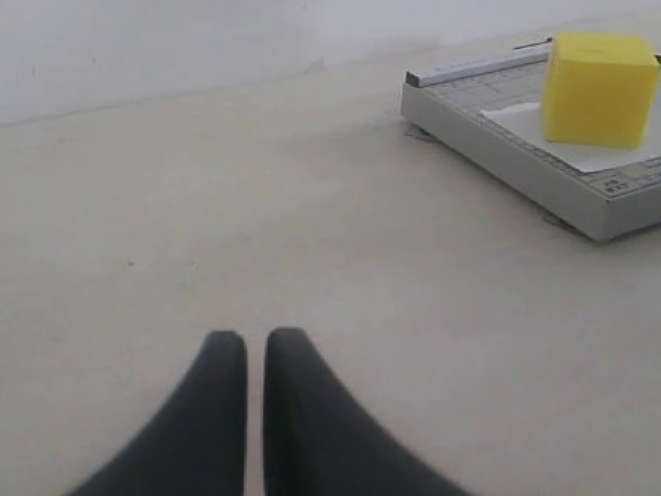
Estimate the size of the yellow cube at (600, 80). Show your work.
Physical size ~ 7.9 cm
Opposite edges: (595, 143), (605, 35)
Apparent size = sqrt((605 - 595)**2 + (143 - 35)**2) = 108 px
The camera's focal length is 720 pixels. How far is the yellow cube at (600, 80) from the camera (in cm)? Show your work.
Depth = focal length * physical size / apparent size = 720 * 7.9 / 108 = 52.7 cm
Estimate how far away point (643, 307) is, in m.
0.416
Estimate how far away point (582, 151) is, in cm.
49.8
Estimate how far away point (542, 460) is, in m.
0.327
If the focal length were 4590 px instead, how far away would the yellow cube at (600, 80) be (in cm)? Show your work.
Depth = focal length * physical size / apparent size = 4590 * 7.9 / 108 = 335.8 cm
